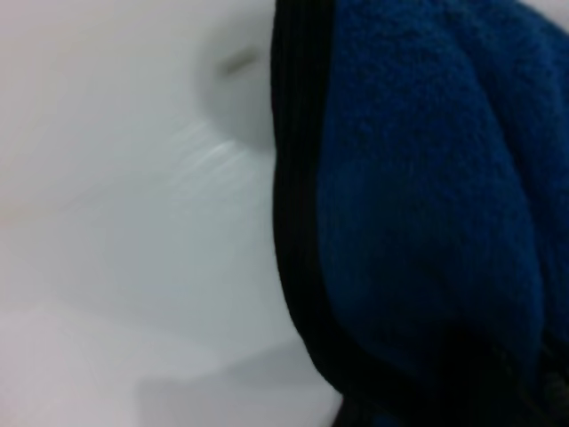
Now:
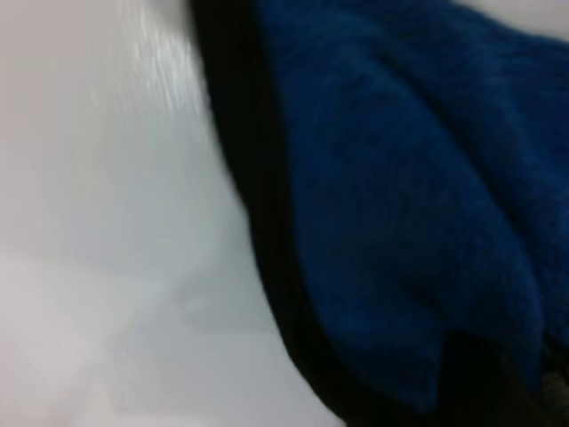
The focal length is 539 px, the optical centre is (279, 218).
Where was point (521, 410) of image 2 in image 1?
on the gripper
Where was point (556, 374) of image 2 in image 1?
on the gripper
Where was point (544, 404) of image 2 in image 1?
on the gripper
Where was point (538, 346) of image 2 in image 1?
on the gripper
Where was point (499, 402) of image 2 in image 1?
on the gripper
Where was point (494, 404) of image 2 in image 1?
on the gripper
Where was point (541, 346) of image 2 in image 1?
on the gripper
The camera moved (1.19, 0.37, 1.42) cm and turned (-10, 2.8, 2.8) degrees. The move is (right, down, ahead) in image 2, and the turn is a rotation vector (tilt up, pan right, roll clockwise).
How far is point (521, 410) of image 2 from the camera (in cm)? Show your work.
In image 1: it moves with the camera, so can't triangulate
Estimated depth ≈ 9.3 cm
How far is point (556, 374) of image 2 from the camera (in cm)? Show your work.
In image 1: it moves with the camera, so can't triangulate
Estimated depth ≈ 10.8 cm
